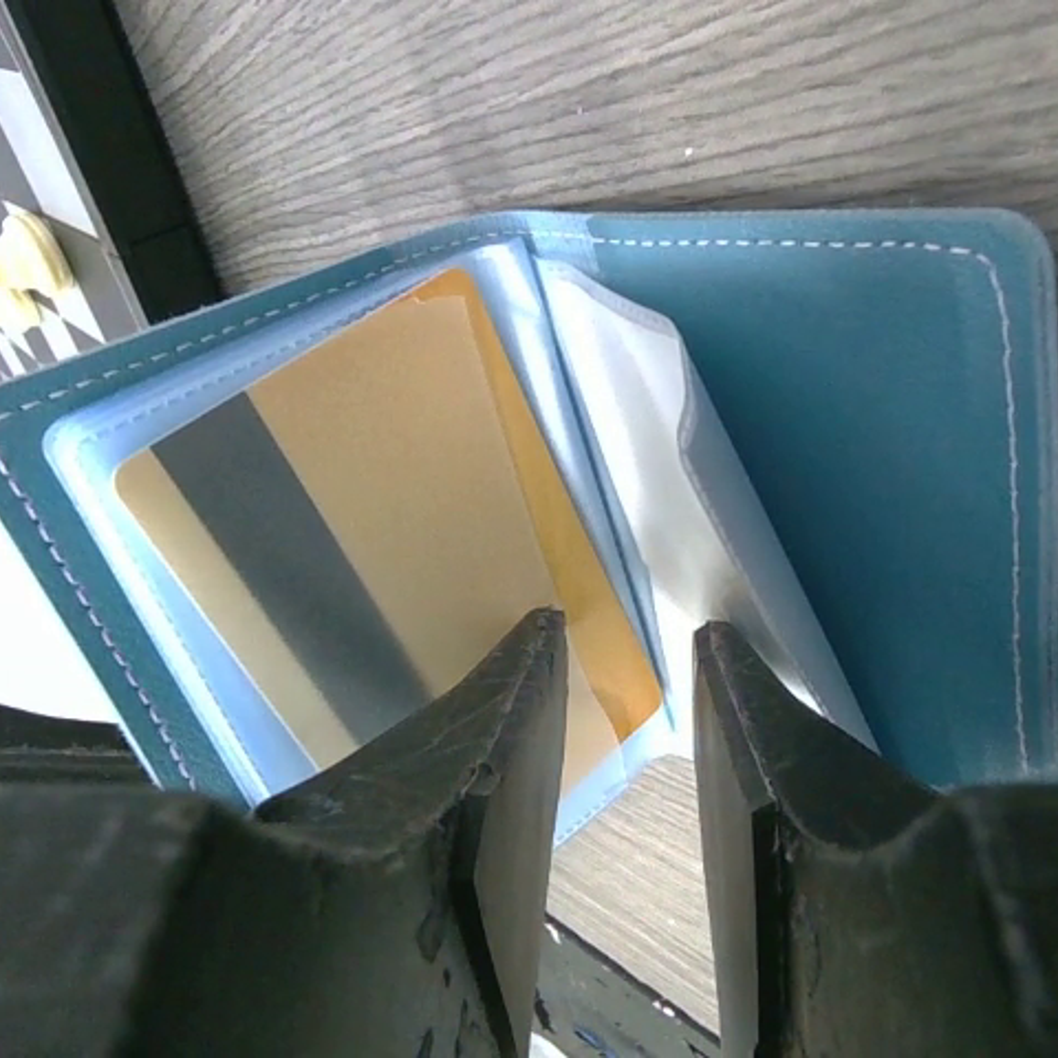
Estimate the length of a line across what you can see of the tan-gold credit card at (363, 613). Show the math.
Physical size ≈ 5.2 cm
Edge pixels: (254, 680), (565, 491)
Size in pixels = sqrt((565 - 254)^2 + (680 - 491)^2) = 364 px
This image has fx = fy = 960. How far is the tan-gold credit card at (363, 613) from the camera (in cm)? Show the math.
Depth = focal length * physical size / size in pixels = 960 * 5.2 / 364 = 13.7 cm
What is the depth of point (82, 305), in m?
0.258
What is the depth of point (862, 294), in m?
0.097
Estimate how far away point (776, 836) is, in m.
0.068
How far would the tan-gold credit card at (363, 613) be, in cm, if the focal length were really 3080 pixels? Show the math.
Depth = focal length * physical size / size in pixels = 3080 * 5.2 / 364 = 44.0 cm
